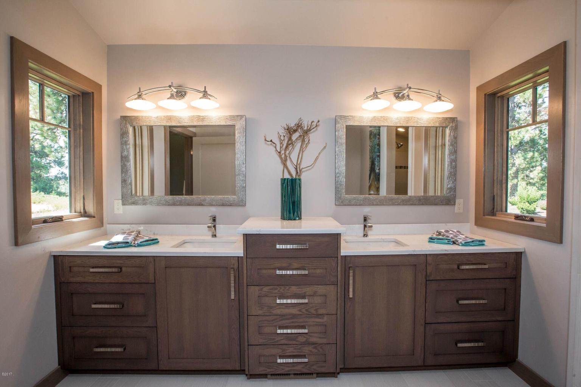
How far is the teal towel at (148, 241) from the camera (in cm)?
184.3
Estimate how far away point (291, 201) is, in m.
1.979
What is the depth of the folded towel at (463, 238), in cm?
186.7
